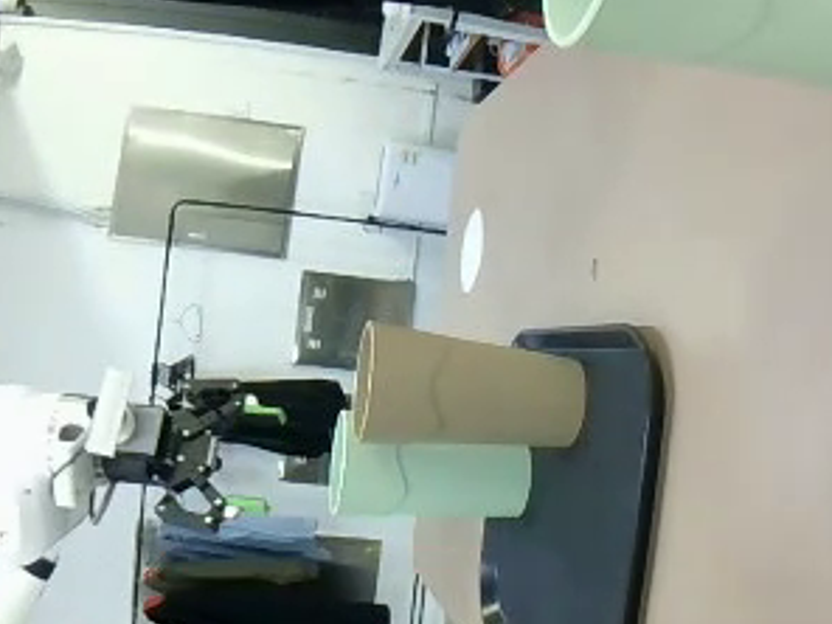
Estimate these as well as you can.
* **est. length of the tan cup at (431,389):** 0.160 m
